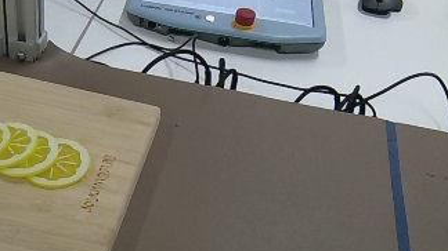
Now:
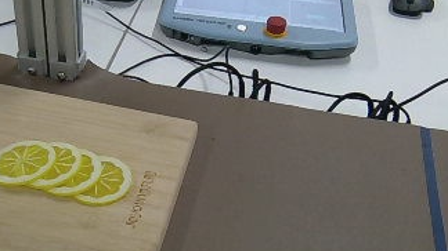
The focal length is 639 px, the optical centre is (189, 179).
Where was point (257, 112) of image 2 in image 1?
[223, 100]
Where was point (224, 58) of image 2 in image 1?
[191, 47]
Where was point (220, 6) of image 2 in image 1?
out of view
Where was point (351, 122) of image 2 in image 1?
[317, 113]
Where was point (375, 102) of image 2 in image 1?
[341, 96]
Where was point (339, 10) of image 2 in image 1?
[309, 5]
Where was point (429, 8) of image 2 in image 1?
[398, 8]
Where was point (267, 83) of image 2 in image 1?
[234, 73]
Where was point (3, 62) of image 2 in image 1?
out of view
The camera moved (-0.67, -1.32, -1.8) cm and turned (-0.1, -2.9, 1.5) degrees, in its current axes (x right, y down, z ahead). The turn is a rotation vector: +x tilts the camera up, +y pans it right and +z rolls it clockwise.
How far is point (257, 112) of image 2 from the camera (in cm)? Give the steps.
In image 1: (223, 100)
Lens distortion: small
With the camera's turn undone = (223, 100) rotated by (0.1, 2.9, -1.5) degrees = (253, 97)
Disparity in y = 97 - 112 = -15 px
Pixels from centre = 97 - 179 = -82 px
Depth = (focal length * move down - pixels from centre * move ahead) / disparity = (639 * (-1.32) - (-82) * (-1.8)) / (-15) = (-843.48 - 147.6) / (-15) = -991.08 / (-15) = 66.1 cm
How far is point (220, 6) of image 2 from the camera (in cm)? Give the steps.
In image 1: out of view, so can't triangulate
Depth by eye ≈ 99.4 cm
